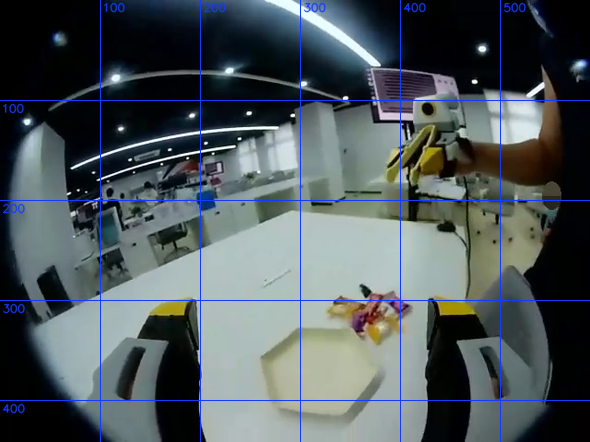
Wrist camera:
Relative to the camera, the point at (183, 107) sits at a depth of 3002 millimeters.
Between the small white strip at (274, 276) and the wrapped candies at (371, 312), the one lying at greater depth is the small white strip.
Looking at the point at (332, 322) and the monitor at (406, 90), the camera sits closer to the point at (332, 322).
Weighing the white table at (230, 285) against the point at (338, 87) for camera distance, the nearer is the white table at (230, 285).
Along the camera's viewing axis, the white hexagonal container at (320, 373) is 282 millimeters out.
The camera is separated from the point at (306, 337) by 371 millimeters.
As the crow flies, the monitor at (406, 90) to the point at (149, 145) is 6337 millimeters.
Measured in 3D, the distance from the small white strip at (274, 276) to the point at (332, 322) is 302 millimeters.
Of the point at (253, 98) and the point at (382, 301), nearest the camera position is the point at (382, 301).
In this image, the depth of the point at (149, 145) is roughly 4029 millimeters.
